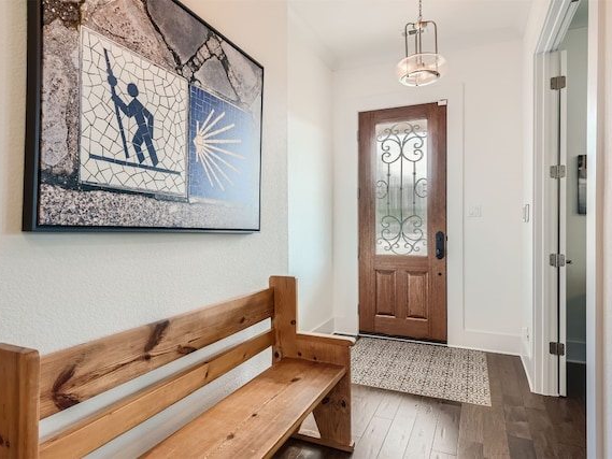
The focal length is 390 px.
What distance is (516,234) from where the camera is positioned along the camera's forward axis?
11.0ft

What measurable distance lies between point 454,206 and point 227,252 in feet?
8.11

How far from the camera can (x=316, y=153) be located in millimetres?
3612

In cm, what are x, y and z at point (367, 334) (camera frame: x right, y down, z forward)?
(60, 104, 388)

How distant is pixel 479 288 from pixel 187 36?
310cm

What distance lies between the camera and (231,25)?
1776mm

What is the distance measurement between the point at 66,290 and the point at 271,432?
80cm

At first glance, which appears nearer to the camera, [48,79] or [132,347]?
[48,79]

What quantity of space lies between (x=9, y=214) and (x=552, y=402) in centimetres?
293

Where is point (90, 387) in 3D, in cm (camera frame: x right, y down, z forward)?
(-59, 43, 105)

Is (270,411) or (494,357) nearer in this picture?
(270,411)

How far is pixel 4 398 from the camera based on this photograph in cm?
82

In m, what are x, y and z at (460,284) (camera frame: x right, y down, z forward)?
(1.39, 0.49, 3.54)

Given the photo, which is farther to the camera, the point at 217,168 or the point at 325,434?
the point at 325,434

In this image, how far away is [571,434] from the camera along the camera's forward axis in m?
2.09

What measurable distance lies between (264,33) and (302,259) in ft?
5.95

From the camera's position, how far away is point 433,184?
11.8ft

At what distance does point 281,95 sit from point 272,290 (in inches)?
43.7

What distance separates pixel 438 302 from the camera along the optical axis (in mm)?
3600

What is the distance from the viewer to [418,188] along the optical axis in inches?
144

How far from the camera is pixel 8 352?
32.3 inches

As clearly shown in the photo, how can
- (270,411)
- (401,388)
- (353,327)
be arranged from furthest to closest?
(353,327), (401,388), (270,411)

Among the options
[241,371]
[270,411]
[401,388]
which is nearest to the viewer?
[270,411]
